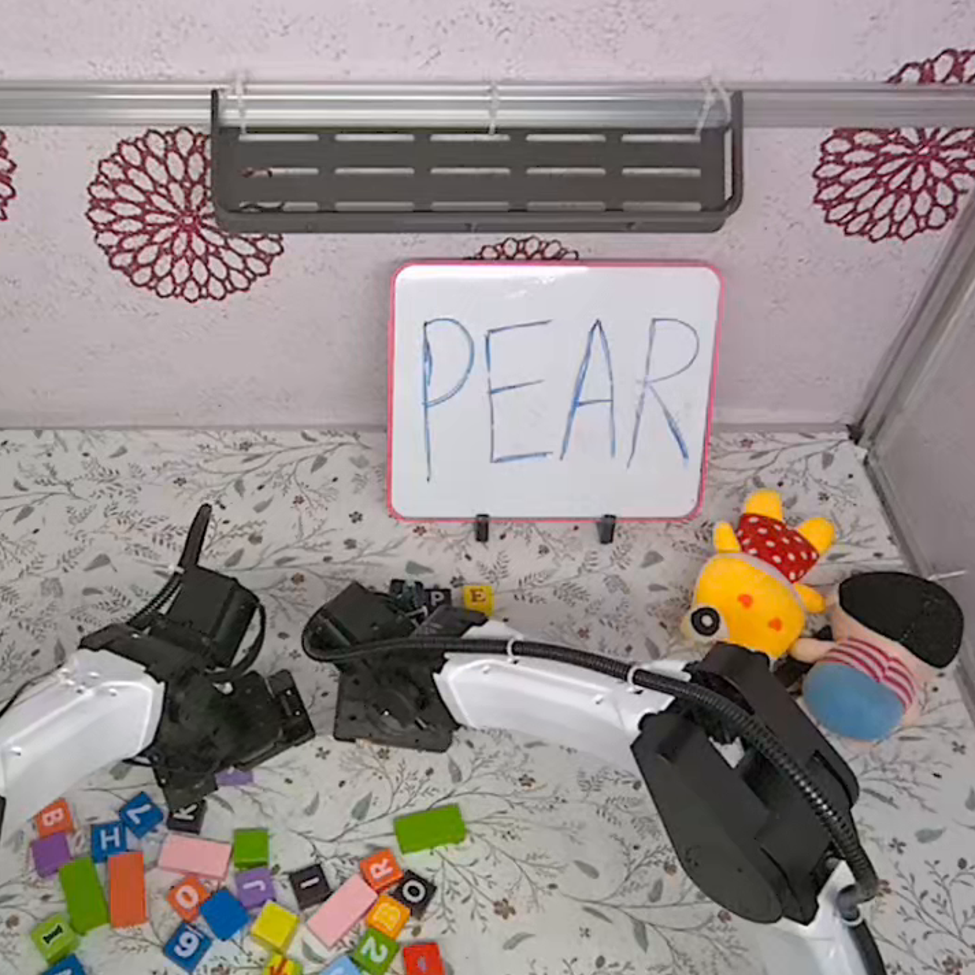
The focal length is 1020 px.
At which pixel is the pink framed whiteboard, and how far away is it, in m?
(521, 390), 1.086 m
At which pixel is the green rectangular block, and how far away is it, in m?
(434, 827), 0.920 m
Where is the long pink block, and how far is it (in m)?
(347, 904), 0.878 m
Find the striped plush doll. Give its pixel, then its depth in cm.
(890, 629), 95.3 cm
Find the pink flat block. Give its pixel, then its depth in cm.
(203, 855), 91.1 cm
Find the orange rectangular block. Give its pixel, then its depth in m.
(126, 868), 0.893 m
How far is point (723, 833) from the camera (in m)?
0.533
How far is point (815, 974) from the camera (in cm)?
59.1
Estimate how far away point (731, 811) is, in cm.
53.4
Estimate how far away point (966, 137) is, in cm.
100.1
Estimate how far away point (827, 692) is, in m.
0.982
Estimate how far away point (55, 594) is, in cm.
108.5
